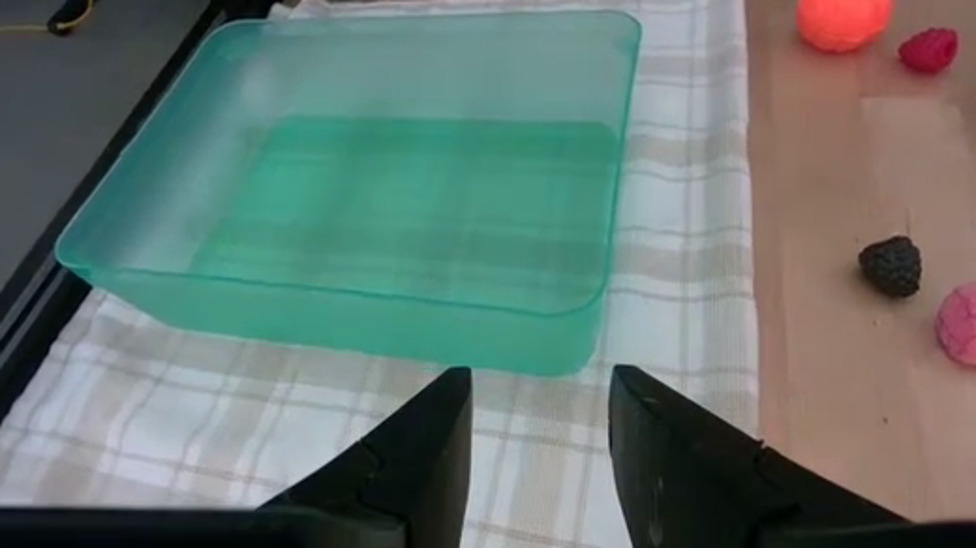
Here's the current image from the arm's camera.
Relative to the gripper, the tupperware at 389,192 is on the left.
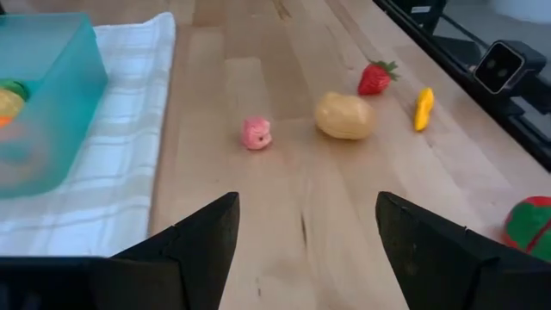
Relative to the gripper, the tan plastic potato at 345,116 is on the right.
